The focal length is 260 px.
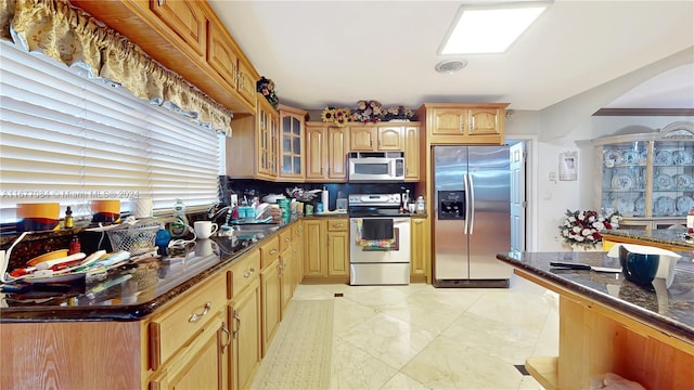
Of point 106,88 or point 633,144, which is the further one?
point 633,144

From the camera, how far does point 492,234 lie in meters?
3.10

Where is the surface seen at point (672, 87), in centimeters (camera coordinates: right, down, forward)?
(368, -122, 297)

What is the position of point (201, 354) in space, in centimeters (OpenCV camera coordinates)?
(-52, 57, 93)

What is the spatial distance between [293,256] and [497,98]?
3.01 meters

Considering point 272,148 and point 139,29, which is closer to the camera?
point 139,29

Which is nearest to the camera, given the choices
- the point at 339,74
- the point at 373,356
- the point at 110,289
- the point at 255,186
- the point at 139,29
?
the point at 110,289

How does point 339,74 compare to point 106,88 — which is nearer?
point 106,88

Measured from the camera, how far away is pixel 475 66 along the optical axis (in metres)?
2.39

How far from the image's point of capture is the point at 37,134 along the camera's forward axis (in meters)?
0.98

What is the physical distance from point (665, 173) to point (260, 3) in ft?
16.7

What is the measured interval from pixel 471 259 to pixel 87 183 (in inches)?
132

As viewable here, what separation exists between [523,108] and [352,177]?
8.10 ft

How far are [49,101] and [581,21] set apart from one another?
295 cm

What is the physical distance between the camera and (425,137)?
321 cm

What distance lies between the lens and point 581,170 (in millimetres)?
3557

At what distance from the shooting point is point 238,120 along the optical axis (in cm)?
244

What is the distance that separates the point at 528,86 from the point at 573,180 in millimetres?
1658

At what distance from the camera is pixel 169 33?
3.87 feet

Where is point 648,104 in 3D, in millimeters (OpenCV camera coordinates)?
(3997, -1198, 3477)

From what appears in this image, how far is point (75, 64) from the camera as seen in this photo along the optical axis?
1013 mm

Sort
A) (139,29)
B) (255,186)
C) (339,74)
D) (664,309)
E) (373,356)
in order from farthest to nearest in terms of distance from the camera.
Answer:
(255,186)
(339,74)
(373,356)
(139,29)
(664,309)

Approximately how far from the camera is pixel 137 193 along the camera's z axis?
4.89ft
